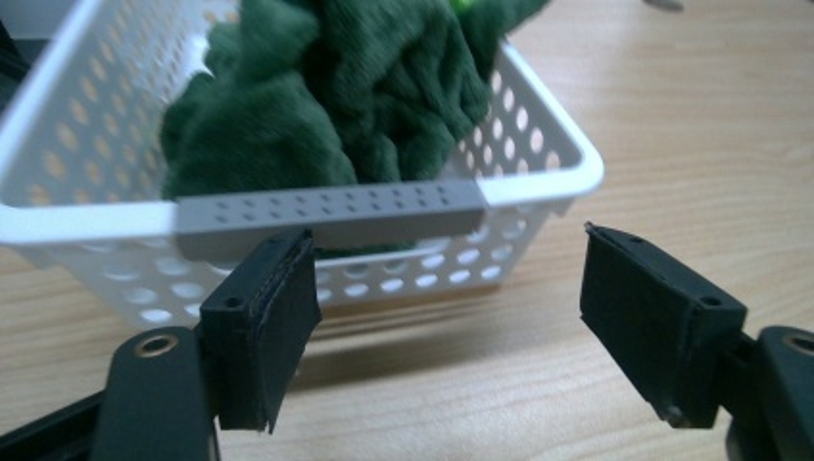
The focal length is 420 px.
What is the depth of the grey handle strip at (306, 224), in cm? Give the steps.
Physical size ≈ 8.0 cm
Edge pixels: (177, 233), (485, 212)
Size in pixels = √((485 - 177)² + (233 - 212)²) = 309 px
Depth = focal length × physical size / size in pixels = 420 × 8.0 / 309 = 10.9 cm
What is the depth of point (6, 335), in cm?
15.3
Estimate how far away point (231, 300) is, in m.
0.07
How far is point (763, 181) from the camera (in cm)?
26.7
